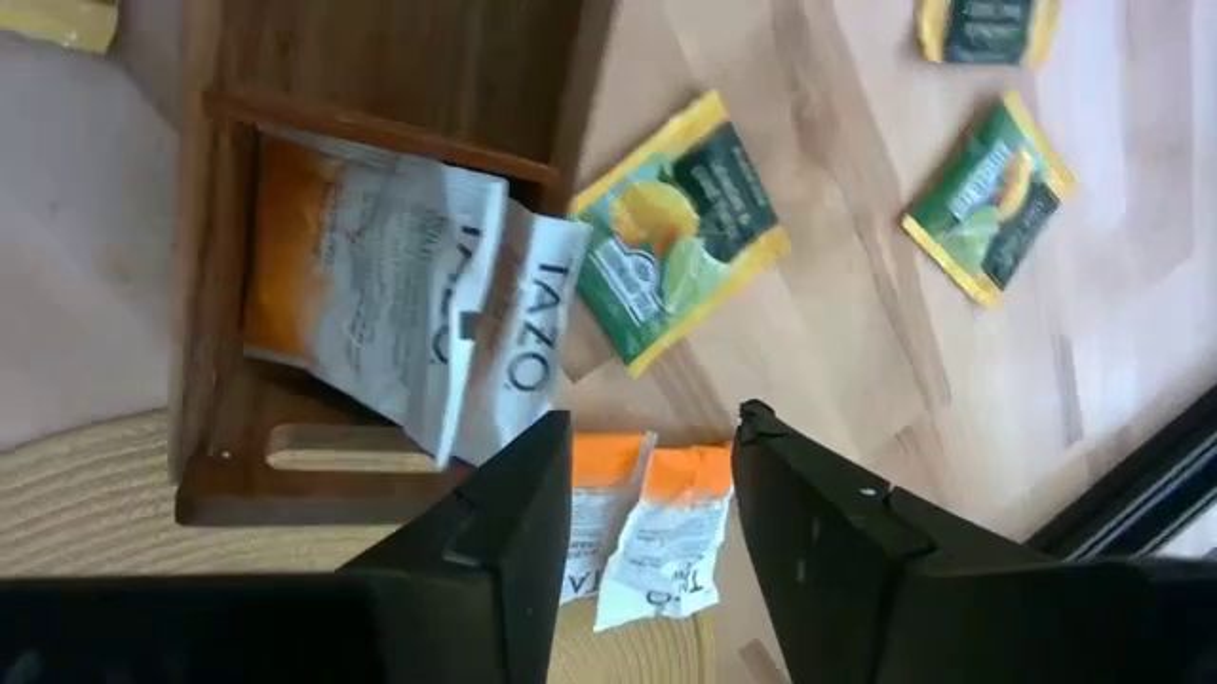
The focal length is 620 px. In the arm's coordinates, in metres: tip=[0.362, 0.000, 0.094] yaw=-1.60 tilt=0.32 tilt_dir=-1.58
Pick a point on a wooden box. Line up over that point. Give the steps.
Wooden box: pixel (445, 78)
Spot straight below the gripper: (538, 290)
Error right in the picture ≈ -0.026 m
Error up in the picture ≈ 0.063 m
Picture right, in the arm's axes = (cos(yaw), sin(yaw)) = (cos(-1.60), sin(-1.60)) = (-0.029, -1.000)
Picture up, in the arm's axes = (-sin(yaw), cos(yaw)) = (1.000, -0.029)
Move = error right * picture right + error up * picture up = -0.026 * (-0.029, -1.000) + 0.063 * (1.000, -0.029) = (0.064, 0.024) m
New position = tip + move = (0.362, 0.000) + (0.064, 0.024) = (0.426, 0.024) m
Distance to move = sqrt(0.064^2 + 0.024^2) = 0.068 m
Lined up before moving (within 0.02 m)? 0.068 >= 0.02, so no
